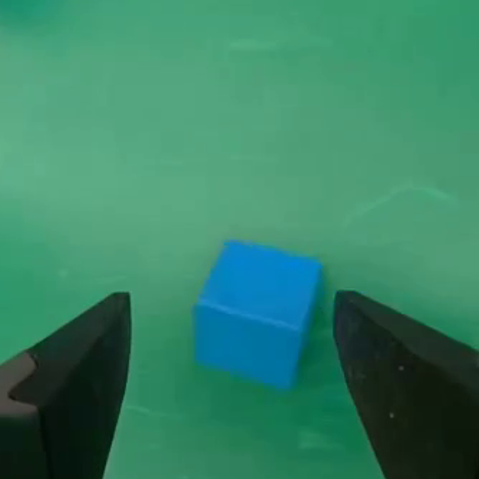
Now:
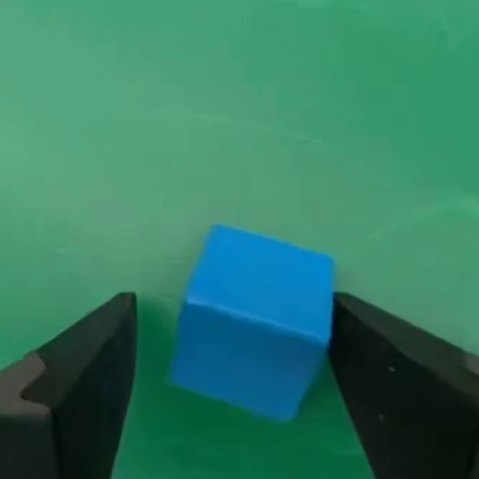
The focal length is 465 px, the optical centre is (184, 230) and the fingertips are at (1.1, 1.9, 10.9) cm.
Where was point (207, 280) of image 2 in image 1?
[217, 286]
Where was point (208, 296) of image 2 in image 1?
[216, 298]
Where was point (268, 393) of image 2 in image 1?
[267, 368]
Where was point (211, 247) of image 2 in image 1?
[222, 259]
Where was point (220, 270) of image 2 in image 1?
[228, 277]
